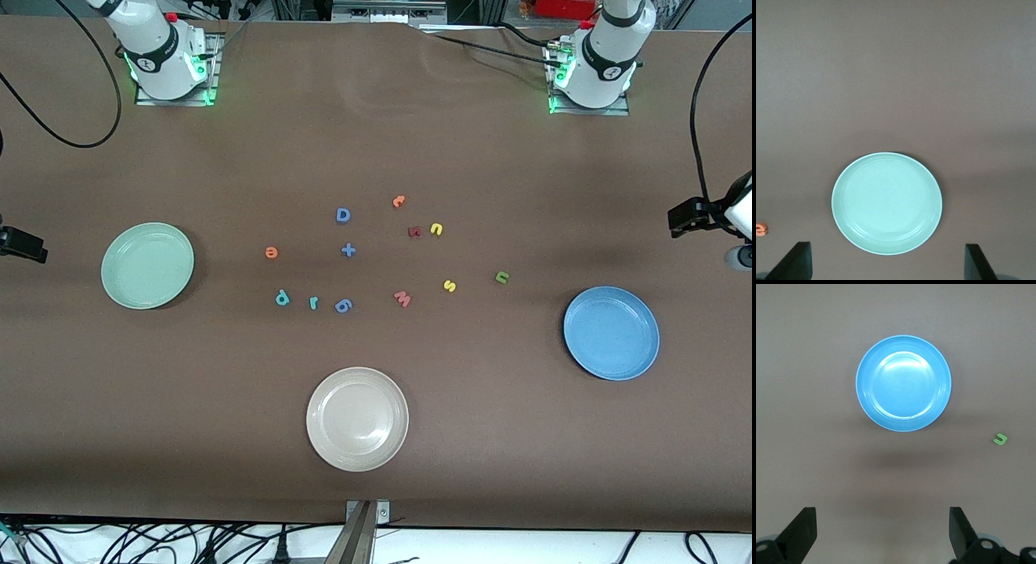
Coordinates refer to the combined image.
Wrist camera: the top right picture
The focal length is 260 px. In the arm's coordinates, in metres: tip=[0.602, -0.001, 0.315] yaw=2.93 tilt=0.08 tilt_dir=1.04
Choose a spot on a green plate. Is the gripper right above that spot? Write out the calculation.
Green plate: pixel (886, 203)
Spot straight below the gripper: (904, 155)
Offset right in the image ≈ -0.035 m
Offset up in the image ≈ -0.092 m
Image right, in the arm's axes = (cos(yaw), sin(yaw)) = (cos(2.93), sin(2.93)) = (-0.978, 0.210)
Image up, in the arm's axes = (-sin(yaw), cos(yaw)) = (-0.210, -0.978)
Move = offset right × image right + offset up × image up = -0.035 × (-0.978, 0.210) + (-0.092) × (-0.210, -0.978) = (0.054, 0.083) m
New position = tip + move = (0.602, -0.001) + (0.054, 0.083) = (0.656, 0.082) m
Distance to move = √(0.054² + 0.083²) = 0.099 m
Lined up (within 0.02 m)? 0.099 ≥ 0.02, so no
